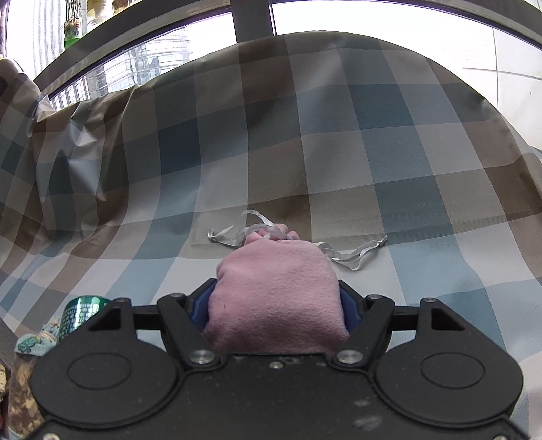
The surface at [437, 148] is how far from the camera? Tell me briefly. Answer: The surface at [437, 148] sits about 21.7 centimetres away.
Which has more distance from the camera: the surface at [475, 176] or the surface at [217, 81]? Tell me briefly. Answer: The surface at [217, 81] is further.
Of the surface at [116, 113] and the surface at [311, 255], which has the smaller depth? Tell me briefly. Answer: The surface at [311, 255] is the nearer one.
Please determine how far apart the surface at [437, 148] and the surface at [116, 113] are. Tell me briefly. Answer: I get 44.7 centimetres.
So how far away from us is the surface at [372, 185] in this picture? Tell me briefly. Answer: 22.5 centimetres, roughly.
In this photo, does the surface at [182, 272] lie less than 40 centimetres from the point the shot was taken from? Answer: Yes.
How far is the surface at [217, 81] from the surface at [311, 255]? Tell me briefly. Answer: About 27.1 centimetres apart.
